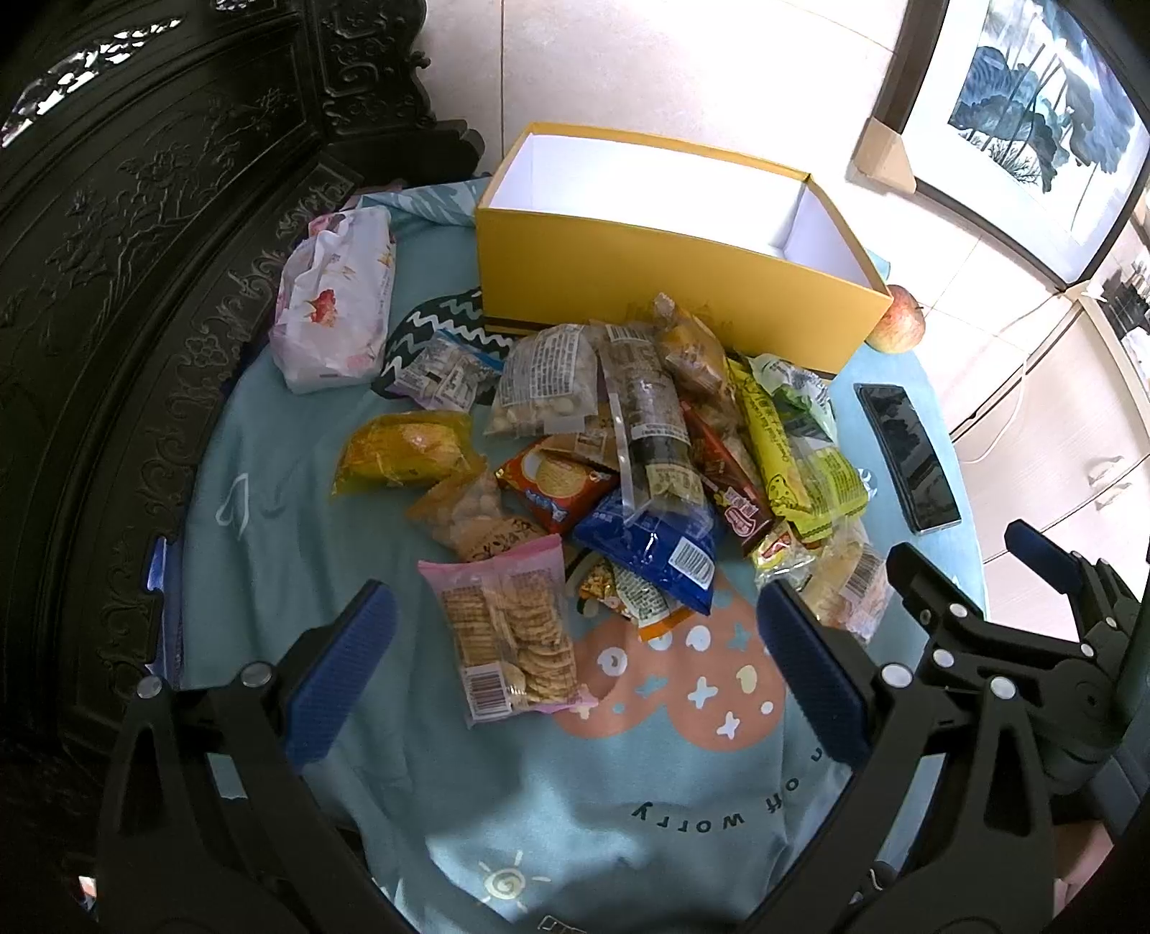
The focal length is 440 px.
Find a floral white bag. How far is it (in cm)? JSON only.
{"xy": [333, 303], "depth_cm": 30.4}
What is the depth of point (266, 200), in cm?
30.4
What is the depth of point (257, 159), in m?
0.271
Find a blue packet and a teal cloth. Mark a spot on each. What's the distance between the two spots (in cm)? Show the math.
Blue packet: pixel (668, 549), depth: about 24.0 cm
Teal cloth: pixel (517, 822), depth: about 19.1 cm
Gap across the image: about 18.2 cm
Depth gap = 24.0 - 19.1 = 4.9 cm
Distance = sqrt(gap across the image^2 + depth gap^2) = sqrt(18.2^2 + 4.9^2) = 18.8 cm
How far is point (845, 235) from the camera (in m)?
0.319
